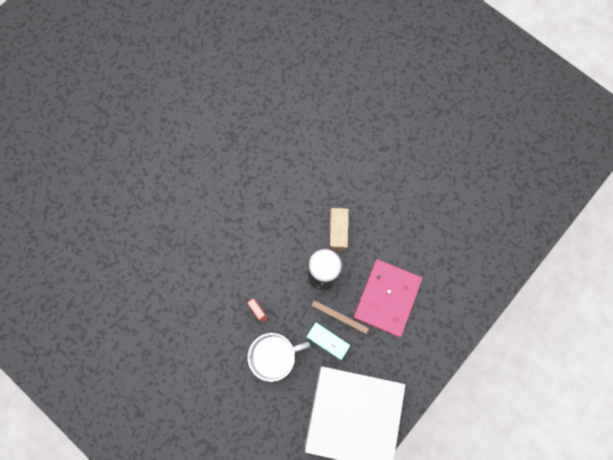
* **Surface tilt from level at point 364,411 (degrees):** 0
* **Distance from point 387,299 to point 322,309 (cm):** 12.3
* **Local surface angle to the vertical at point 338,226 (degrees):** 90
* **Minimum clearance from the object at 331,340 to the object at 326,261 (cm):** 6.2
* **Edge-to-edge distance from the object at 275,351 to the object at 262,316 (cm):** 2.6
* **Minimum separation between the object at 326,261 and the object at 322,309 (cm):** 2.3
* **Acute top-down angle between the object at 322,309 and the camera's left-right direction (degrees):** 27
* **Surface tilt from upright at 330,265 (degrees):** 90
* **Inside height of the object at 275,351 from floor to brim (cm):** 5.9
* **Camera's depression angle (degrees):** 76
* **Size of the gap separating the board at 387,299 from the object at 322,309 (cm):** 0.7
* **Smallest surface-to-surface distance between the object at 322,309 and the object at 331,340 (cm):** 2.4
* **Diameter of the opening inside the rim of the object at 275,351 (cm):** 7.6
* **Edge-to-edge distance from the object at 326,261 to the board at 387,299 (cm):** 5.6
